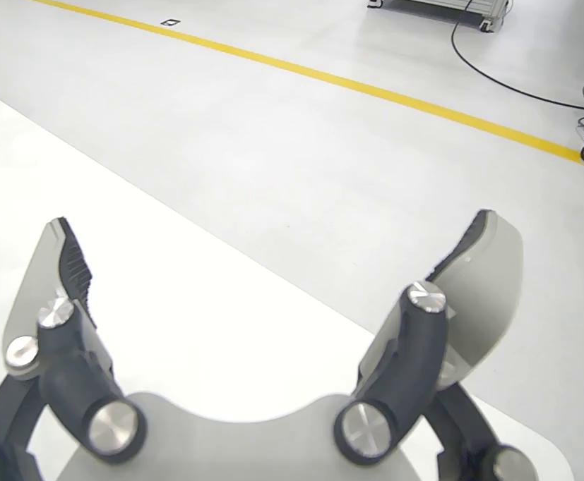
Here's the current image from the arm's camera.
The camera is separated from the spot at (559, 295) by 3.5 ft.
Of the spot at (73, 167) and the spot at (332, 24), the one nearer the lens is the spot at (73, 167).
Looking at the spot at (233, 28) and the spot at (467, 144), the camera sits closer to the spot at (467, 144).
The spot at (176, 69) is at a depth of 5.5 ft.
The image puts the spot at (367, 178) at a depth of 4.3 ft.
